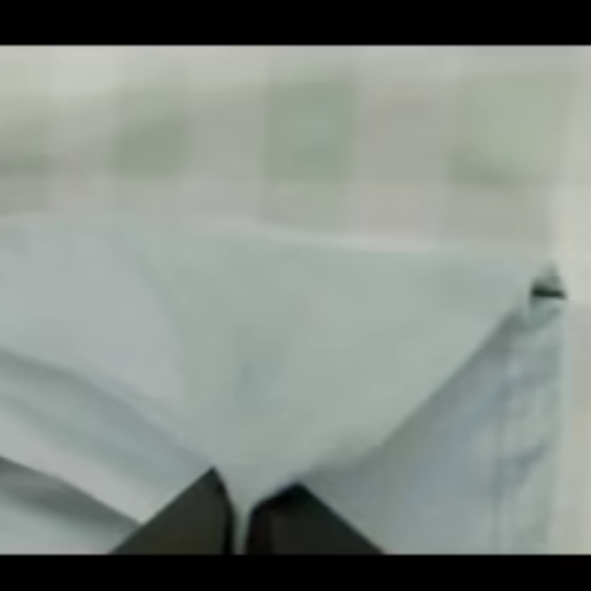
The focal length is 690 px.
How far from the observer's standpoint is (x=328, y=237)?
297 mm

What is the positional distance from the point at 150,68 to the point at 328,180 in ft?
0.341

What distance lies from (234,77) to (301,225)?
0.234 ft

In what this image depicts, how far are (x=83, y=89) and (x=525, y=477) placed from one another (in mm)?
265

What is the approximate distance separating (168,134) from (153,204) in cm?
3.3

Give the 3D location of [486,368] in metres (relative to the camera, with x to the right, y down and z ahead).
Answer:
(0.072, 0.028, 0.271)

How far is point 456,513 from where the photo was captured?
272 millimetres

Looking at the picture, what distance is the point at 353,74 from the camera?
287 millimetres

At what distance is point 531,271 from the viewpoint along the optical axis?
26.5 cm

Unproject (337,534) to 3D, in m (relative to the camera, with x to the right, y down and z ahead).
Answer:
(0.009, 0.048, 0.139)

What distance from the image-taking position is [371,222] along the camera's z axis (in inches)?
11.28

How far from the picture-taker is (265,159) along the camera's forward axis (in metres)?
0.304

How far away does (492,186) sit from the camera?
26.8 cm

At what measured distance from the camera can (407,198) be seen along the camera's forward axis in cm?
28.0

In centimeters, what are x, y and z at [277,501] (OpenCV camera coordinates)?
(-0.4, 4.7, 15.7)

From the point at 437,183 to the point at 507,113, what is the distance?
3.4 cm

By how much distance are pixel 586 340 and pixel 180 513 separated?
0.568 feet

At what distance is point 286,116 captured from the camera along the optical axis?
0.299 meters
